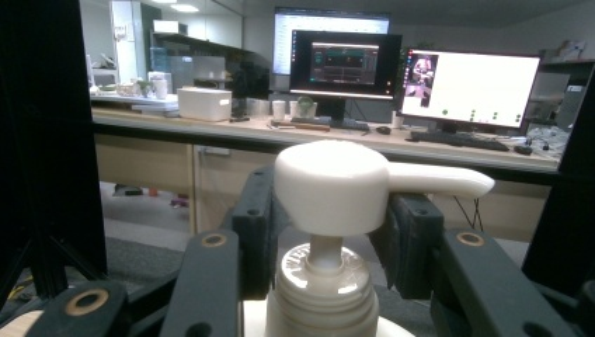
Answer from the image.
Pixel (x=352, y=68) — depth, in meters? 1.656 meters.
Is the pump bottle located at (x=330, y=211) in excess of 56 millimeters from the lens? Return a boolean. True
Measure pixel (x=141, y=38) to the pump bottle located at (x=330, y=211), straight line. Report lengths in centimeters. 548.9 centimeters.
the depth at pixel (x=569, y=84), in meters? 4.195 meters.
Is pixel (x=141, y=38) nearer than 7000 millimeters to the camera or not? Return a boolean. True
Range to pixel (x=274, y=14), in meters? 3.901 meters.
